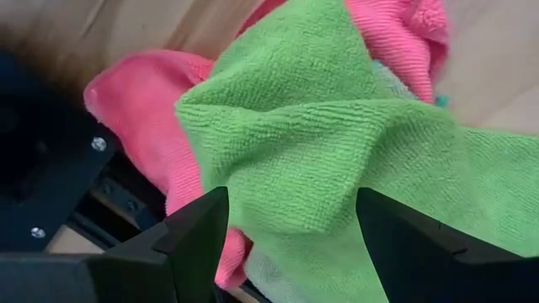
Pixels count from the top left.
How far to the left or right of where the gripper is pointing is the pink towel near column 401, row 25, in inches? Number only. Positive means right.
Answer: 2.2
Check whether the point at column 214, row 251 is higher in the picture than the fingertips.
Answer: no
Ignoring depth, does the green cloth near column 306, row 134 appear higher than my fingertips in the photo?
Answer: yes
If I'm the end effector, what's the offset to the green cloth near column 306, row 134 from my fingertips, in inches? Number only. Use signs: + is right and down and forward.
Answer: 0.2, -1.0, 0.5
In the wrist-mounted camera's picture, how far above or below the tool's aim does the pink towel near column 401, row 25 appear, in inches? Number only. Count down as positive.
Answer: -2.7
